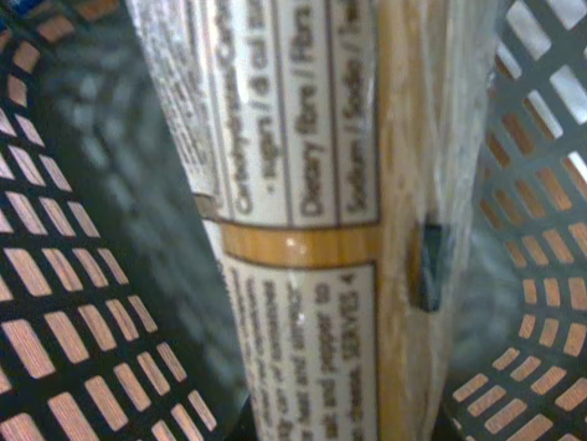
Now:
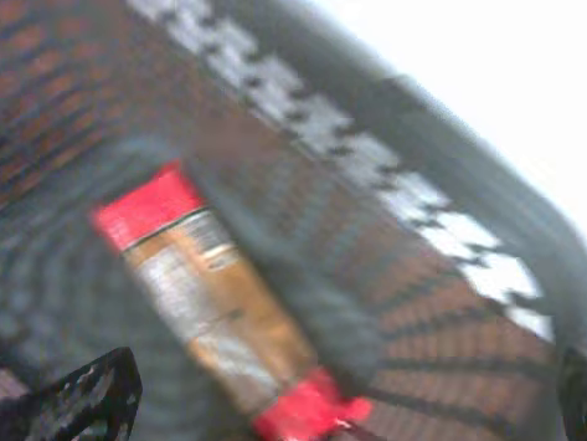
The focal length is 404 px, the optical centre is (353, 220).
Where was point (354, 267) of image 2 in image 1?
[526, 206]
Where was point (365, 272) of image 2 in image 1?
[543, 217]
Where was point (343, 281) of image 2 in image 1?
[494, 219]
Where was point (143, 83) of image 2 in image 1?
out of view
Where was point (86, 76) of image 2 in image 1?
out of view
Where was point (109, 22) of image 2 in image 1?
out of view
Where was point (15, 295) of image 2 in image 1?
[109, 121]
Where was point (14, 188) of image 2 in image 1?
out of view
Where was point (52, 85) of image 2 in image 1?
out of view
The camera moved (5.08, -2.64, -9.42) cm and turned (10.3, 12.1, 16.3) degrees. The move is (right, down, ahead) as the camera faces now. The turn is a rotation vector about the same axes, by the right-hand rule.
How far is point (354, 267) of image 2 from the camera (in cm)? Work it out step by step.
Same point in image 1: (526, 206)
Lens distortion: small
Without the rotation = (526, 206) rotated by (-10.3, -12.1, -16.3) degrees = (433, 243)
Parallax in x = 433 - 354 = 79 px
Pixels from centre = 433 - 353 = 80 px
Depth = (focal length * move right - pixels from centre * move ahead) / parallax = (404 * 5.08 - 80 * (-9.42)) / 79 = (2052.32 - (-753.6)) / 79 = 2805.92 / 79 = 35.5 cm
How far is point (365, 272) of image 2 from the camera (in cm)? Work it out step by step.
Same point in image 1: (543, 217)
Lens distortion: small
Without the rotation = (543, 217) rotated by (-10.3, -12.1, -16.3) degrees = (450, 249)
Parallax in x = 450 - 365 = 85 px
Pixels from centre = 450 - 353 = 97 px
Depth = (focal length * move right - pixels from centre * move ahead) / parallax = (404 * 5.08 - 97 * (-9.42)) / 85 = (2052.32 - (-913.74)) / 85 = 2966.06 / 85 = 34.9 cm
